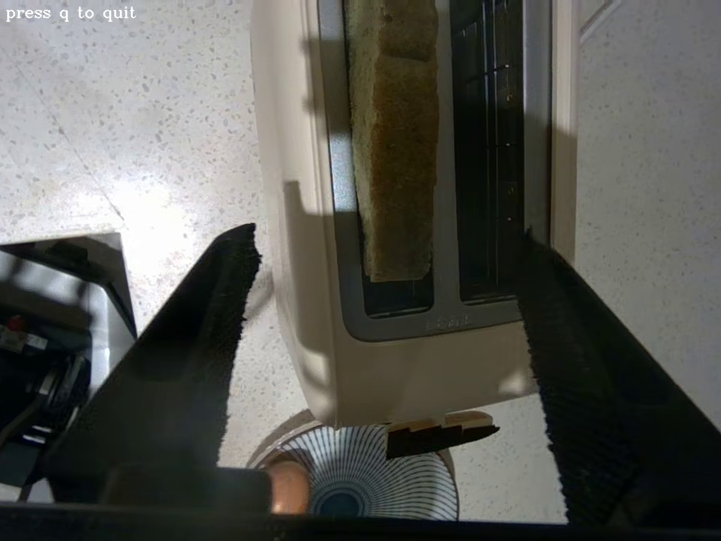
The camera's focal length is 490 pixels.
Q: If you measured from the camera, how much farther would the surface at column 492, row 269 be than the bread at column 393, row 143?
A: 42 millimetres.
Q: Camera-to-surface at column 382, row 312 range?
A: 201 millimetres.
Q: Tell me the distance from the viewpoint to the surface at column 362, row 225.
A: 191 millimetres.
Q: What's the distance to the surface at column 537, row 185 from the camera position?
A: 207 millimetres.
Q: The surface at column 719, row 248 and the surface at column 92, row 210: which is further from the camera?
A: The surface at column 719, row 248.
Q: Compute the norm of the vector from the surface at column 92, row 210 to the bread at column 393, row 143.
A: 238 millimetres.
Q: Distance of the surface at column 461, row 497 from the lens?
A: 430 millimetres.
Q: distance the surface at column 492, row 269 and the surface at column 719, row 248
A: 354 millimetres.
